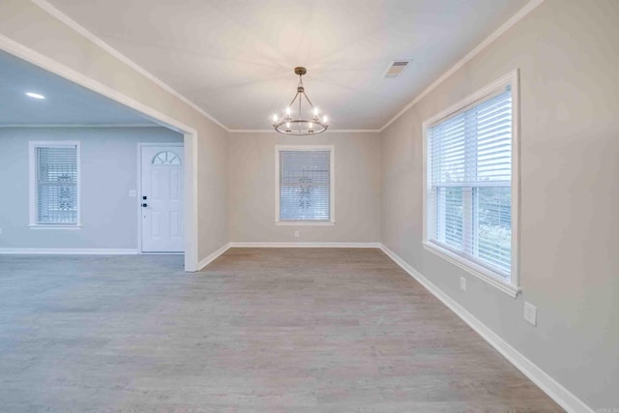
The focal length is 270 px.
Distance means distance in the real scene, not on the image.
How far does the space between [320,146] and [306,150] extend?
33cm

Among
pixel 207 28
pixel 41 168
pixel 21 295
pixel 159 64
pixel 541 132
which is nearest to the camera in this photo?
pixel 541 132

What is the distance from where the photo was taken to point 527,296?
6.31ft

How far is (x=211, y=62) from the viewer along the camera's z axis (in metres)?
2.73

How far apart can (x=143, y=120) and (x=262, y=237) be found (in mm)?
3180

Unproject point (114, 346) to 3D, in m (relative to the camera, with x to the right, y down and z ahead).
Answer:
(-1.61, 1.16, 2.25)

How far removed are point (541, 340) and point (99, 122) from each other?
6863 millimetres

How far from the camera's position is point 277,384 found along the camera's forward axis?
5.97 ft

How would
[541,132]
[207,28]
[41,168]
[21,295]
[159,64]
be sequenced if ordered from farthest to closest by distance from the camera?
[41,168], [21,295], [159,64], [207,28], [541,132]

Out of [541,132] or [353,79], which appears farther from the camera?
[353,79]

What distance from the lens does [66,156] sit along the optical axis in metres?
5.42

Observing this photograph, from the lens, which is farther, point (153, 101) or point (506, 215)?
point (153, 101)

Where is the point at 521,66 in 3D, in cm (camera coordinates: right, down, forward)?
(153, -101, 196)

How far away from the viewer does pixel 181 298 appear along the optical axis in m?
3.25

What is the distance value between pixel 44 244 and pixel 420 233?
6.93 meters

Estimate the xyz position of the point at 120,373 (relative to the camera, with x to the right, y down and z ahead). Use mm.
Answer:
(-1330, 1177, 1924)

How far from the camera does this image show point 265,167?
5.97 meters

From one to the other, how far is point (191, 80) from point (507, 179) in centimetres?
339

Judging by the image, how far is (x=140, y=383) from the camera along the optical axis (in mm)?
1828

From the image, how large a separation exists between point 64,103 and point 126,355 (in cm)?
391

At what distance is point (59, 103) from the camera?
4.00 meters

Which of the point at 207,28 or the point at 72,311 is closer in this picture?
the point at 207,28

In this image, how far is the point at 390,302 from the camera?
3.12 metres
